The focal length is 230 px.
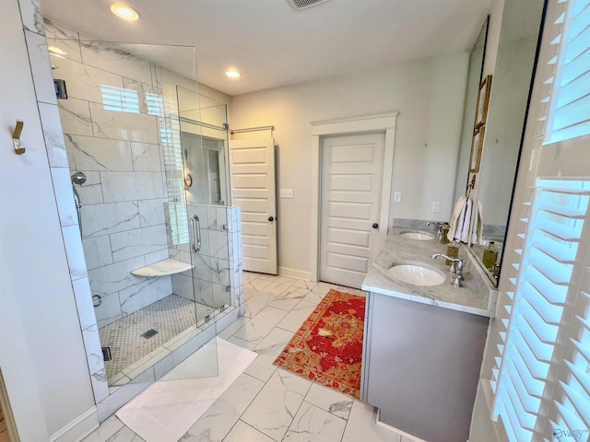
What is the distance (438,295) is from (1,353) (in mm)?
2065

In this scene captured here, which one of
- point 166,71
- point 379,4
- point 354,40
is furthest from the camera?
point 166,71

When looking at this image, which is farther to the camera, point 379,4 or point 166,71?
point 166,71

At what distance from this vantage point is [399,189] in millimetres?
2648

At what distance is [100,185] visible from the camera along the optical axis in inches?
83.1

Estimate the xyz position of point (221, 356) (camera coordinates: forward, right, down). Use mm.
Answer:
(1933, -611, 1134)

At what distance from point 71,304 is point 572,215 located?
79.0 inches

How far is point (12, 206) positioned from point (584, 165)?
2.01m

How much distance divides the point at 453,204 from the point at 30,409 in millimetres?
3403

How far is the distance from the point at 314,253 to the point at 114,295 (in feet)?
7.39

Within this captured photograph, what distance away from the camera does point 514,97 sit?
3.56 ft

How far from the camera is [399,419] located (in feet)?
4.45

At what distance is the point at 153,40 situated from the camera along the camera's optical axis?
2082 mm

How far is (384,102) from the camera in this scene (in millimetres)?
2564

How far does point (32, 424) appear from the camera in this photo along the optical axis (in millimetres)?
1140

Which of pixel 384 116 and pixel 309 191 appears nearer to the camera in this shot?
pixel 384 116

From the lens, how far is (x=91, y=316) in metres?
1.32

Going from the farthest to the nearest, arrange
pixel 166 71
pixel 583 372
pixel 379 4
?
pixel 166 71
pixel 379 4
pixel 583 372

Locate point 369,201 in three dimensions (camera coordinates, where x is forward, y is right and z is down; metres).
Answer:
(2.88, 0.92, -0.25)

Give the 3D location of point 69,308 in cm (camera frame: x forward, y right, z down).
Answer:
(123, -119, 47)

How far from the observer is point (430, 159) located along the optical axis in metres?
2.47

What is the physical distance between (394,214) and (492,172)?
4.67ft

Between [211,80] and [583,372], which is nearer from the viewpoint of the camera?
[583,372]
